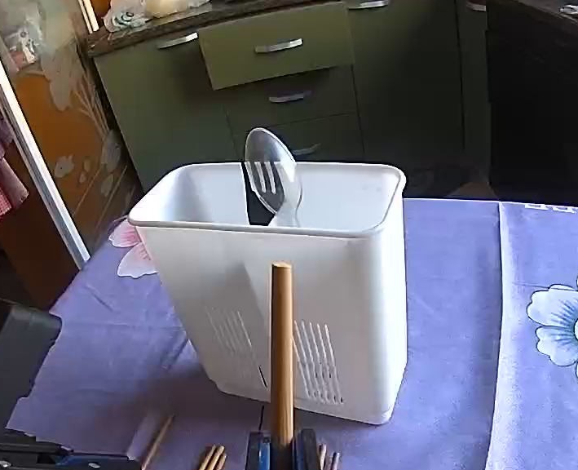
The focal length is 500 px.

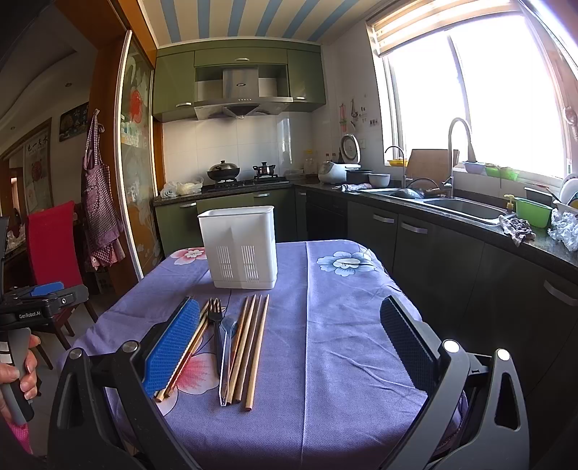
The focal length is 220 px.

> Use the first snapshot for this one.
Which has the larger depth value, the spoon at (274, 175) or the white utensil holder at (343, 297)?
spoon
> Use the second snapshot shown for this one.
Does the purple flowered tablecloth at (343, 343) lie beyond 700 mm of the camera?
No.
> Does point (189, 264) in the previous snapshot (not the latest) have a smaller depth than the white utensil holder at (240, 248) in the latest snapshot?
Yes.
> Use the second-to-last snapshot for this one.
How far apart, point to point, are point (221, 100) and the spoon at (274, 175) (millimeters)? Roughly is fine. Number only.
1553
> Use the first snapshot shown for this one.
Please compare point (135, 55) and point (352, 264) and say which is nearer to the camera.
point (352, 264)
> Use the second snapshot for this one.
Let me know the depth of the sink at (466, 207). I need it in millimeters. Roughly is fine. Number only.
835
